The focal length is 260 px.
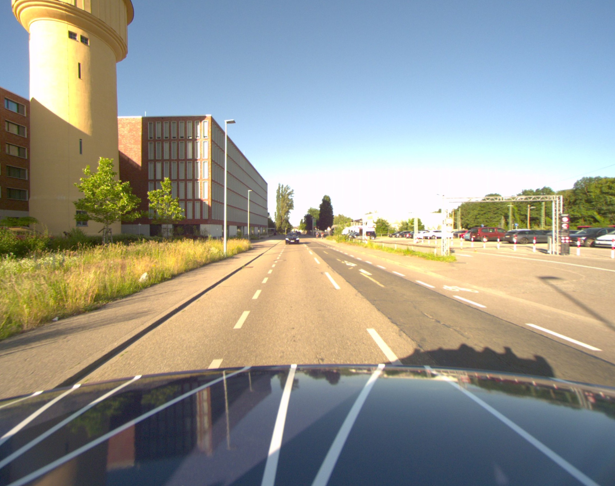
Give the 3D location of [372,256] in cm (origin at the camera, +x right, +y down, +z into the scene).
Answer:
(463, 95, 1920)

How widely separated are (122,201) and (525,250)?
2868cm

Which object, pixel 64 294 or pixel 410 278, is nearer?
pixel 64 294

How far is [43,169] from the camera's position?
1081 inches

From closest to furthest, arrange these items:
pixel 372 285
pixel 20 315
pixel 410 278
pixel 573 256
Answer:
pixel 20 315 → pixel 372 285 → pixel 410 278 → pixel 573 256

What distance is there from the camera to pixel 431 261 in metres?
14.8

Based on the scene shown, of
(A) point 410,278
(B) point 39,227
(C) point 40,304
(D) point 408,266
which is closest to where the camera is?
(C) point 40,304

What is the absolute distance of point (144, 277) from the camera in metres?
8.58

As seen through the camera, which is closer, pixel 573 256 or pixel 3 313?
pixel 3 313

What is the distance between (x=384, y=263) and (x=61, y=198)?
35312mm

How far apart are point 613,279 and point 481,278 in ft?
13.2

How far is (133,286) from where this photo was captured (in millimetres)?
7439

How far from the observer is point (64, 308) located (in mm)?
4890

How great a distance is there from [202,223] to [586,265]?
142ft

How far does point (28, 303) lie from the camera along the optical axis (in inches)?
176

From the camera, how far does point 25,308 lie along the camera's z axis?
4.48 meters

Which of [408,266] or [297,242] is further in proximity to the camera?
[297,242]

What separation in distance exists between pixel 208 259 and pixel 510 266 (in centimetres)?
1470

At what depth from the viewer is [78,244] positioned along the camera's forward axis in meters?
14.2

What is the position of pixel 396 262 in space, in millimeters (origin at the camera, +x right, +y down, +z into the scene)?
(5126, 1109, 15441)

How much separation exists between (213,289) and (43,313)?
13.0 feet

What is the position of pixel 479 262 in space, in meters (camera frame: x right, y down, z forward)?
(9.20, 1.01, 14.53)

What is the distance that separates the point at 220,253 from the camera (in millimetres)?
15166
